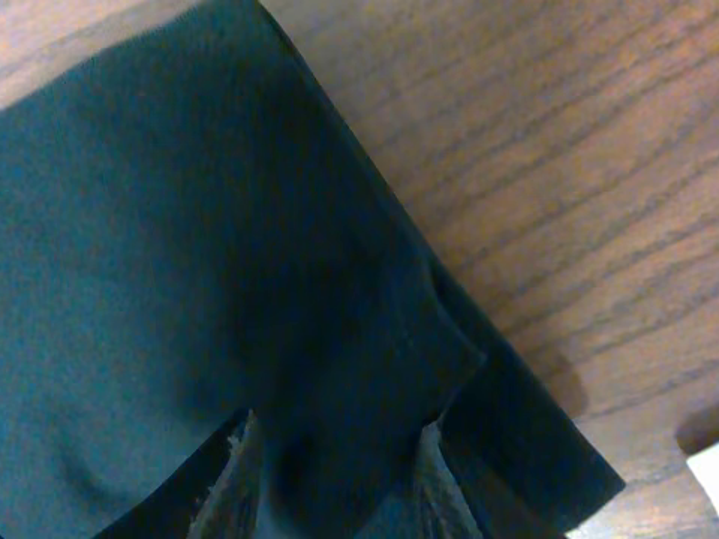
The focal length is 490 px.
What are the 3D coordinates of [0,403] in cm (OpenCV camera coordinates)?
(-9.4, 3.5, 12.2)

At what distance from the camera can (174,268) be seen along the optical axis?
0.114 meters

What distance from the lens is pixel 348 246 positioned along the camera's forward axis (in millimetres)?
109

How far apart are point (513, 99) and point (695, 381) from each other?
0.067 meters

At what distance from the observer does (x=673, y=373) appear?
0.100 metres

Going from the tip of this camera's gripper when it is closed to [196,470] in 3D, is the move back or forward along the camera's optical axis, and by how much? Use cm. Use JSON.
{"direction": "back", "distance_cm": 2.9}

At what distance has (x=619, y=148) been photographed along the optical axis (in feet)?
0.323

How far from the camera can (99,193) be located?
11.5cm

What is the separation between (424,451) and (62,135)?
110 mm

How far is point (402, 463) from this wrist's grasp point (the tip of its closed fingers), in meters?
0.022

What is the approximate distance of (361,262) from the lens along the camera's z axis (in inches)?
4.29

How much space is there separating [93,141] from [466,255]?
9.2 cm

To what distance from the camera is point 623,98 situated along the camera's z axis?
0.098 meters

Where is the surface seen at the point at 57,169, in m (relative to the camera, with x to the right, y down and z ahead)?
(-0.075, -0.025, 0.116)

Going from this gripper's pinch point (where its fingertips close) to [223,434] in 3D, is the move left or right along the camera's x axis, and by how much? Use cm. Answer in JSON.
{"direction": "left", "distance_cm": 1.7}

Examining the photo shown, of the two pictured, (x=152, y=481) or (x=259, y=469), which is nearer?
(x=259, y=469)

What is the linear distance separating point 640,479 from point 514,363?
35 millimetres

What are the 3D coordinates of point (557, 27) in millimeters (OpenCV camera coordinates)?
(40, -48, 98)

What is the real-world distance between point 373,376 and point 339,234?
0.033 metres

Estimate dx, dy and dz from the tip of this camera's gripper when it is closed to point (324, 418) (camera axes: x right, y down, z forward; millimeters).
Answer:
(-3, -1, 16)

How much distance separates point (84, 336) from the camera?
11.7 centimetres

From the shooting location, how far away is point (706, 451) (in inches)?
3.84

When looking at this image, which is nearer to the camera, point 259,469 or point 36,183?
point 259,469
